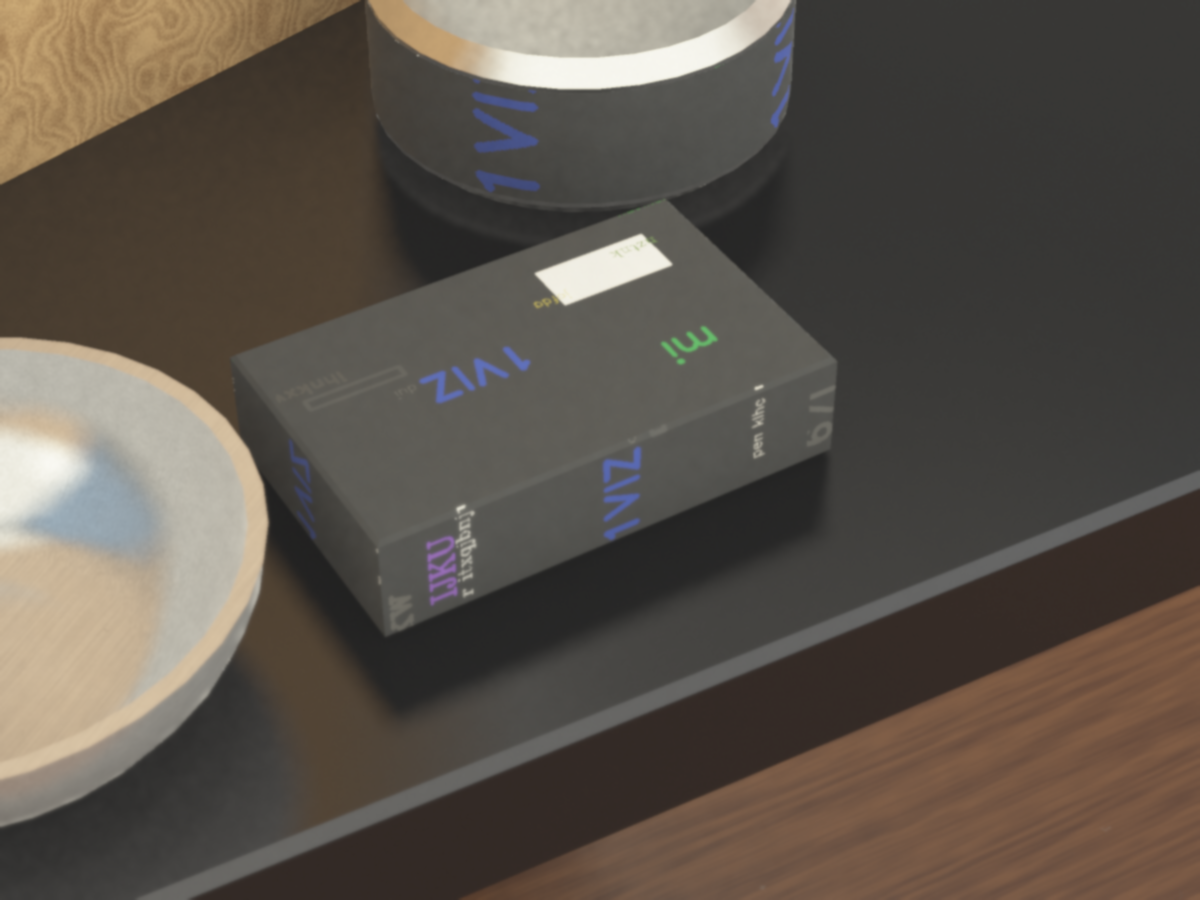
depth reading for the box near <530, 410>: 40.9 cm
depth reading for the spot at pixel <706, 276>: 43.5 cm
depth reading for the spot at pixel <97, 460>: 40.9 cm
depth reading for the spot at pixel <36, 555>: 40.8 cm
depth reading for the spot at pixel <11, 372>: 40.8 cm
depth reading for the spot at pixel <202, 574>: 39.2 cm
the spot at pixel <802, 361> z distance from camera: 41.8 cm
